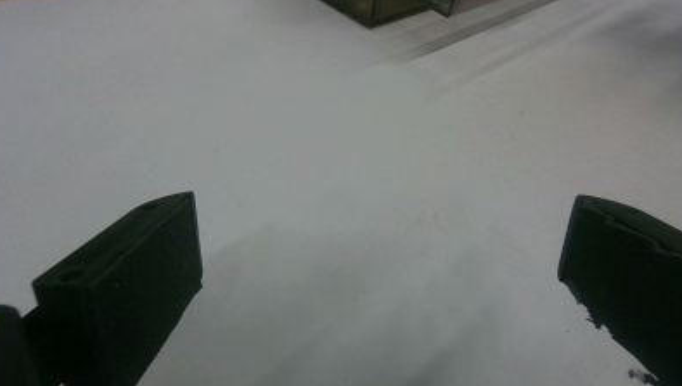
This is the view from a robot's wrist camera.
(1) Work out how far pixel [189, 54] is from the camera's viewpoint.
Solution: 9.6 inches
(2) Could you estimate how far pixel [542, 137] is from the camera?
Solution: 8.5 inches
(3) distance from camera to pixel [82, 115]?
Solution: 7.8 inches
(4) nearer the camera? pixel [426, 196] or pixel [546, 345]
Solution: pixel [546, 345]
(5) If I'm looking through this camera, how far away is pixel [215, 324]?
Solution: 5.2 inches
